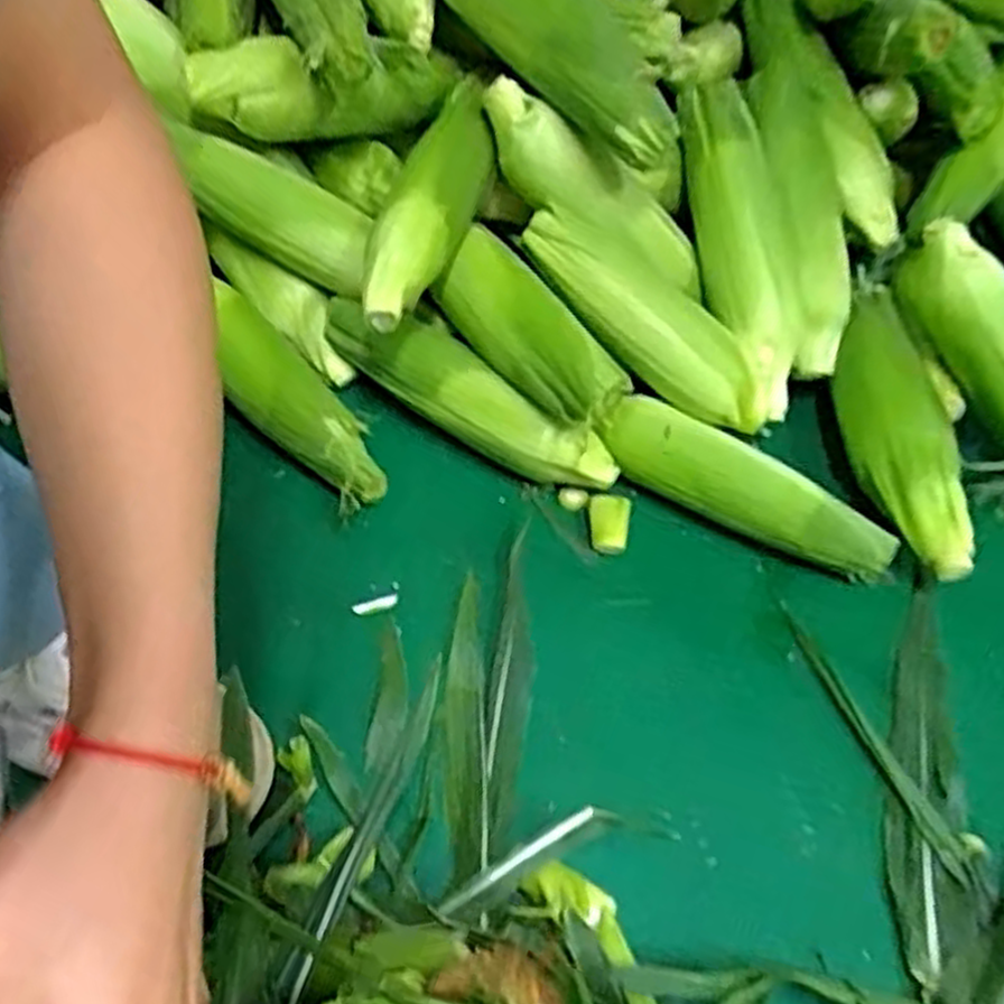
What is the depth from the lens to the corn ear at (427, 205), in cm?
56.3
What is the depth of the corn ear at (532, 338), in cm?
58.9
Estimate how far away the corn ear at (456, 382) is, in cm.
61.2
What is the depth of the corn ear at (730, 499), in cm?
58.2
